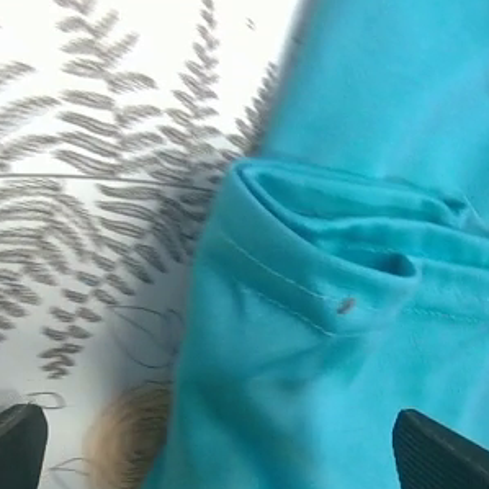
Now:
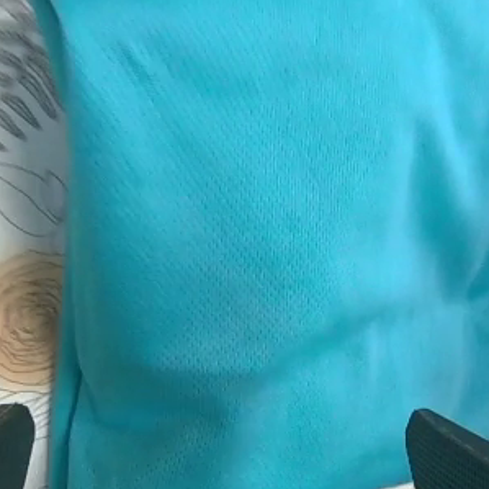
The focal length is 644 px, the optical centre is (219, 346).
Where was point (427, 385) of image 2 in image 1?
out of view
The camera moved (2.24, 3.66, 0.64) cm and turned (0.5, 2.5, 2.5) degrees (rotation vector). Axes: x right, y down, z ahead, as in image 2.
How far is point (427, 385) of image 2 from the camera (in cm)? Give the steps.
Same point in image 1: out of view, so can't triangulate
Estimated depth: about 23.8 cm
